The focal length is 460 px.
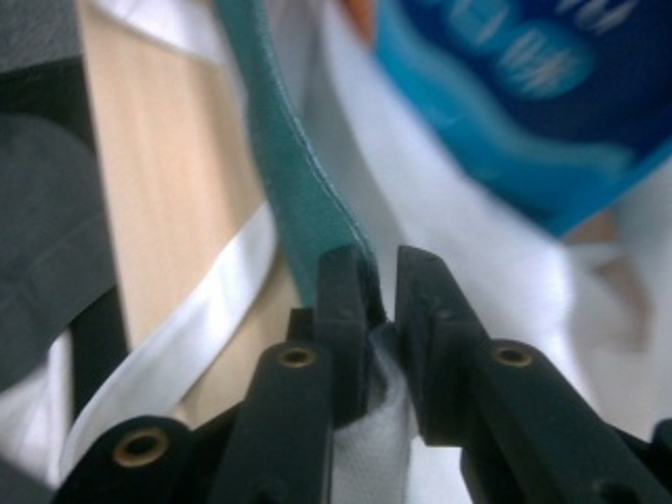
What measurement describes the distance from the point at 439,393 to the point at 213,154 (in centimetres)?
15.3

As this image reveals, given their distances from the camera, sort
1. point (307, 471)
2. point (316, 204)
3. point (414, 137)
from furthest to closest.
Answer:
point (414, 137) → point (316, 204) → point (307, 471)

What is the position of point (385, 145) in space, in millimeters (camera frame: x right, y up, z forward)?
(15, 33, 143)

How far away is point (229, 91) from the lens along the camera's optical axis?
0.203m

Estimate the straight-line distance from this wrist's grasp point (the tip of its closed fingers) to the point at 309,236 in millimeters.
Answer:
21

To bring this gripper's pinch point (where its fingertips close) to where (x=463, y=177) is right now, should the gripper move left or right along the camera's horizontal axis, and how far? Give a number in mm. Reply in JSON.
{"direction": "right", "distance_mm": 31}

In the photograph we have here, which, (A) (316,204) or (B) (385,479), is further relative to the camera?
(A) (316,204)

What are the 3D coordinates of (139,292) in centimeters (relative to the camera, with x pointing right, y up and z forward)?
(-7.7, -1.6, 17.8)

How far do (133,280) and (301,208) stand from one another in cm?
9.5

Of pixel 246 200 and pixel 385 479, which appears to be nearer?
pixel 385 479

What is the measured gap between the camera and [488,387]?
6.4cm

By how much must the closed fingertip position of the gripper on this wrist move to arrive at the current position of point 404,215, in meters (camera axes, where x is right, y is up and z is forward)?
(0.012, 0.017, 0.023)

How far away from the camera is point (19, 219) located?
0.216 metres

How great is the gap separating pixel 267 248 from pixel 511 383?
0.123m

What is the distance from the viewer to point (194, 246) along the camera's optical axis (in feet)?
0.603

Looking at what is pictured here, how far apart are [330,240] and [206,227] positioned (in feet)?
0.291

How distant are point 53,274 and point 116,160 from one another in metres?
0.062

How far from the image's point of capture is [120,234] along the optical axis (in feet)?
0.610

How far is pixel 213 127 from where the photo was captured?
199 millimetres

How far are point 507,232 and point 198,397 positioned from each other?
0.395 feet

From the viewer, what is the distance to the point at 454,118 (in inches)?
5.12

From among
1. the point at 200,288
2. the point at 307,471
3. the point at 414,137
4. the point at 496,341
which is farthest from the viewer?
the point at 200,288

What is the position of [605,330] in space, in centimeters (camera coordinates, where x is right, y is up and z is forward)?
(9.8, -2.9, 16.5)

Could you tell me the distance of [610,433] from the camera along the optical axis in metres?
0.054

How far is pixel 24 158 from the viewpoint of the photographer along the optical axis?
0.760 ft

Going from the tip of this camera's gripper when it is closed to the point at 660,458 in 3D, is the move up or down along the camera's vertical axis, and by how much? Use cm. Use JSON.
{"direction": "down", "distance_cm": 1.9}

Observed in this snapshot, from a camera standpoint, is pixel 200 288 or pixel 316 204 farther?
pixel 200 288
